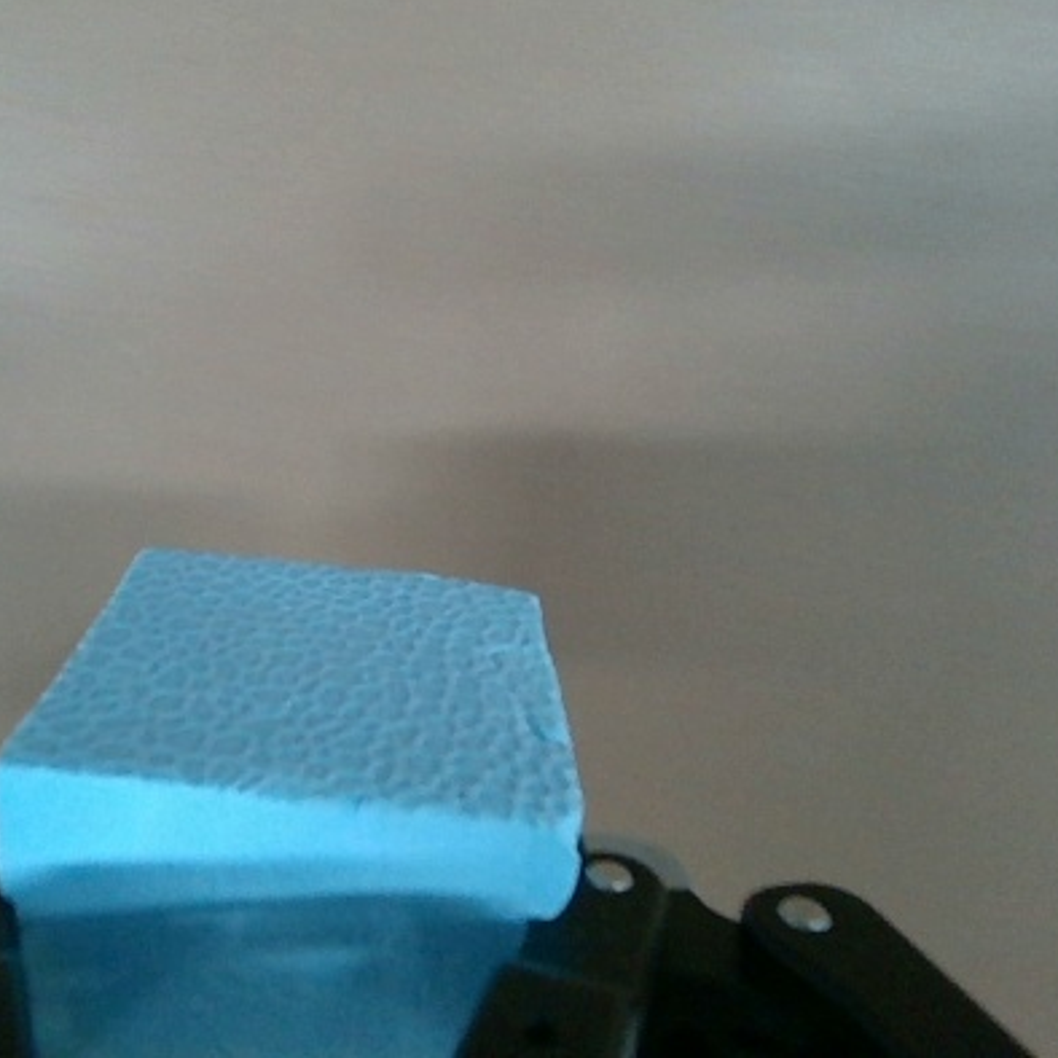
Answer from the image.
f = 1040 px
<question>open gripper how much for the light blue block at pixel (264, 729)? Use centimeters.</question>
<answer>6.1 centimetres</answer>
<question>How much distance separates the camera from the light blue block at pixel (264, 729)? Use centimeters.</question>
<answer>11.4 centimetres</answer>
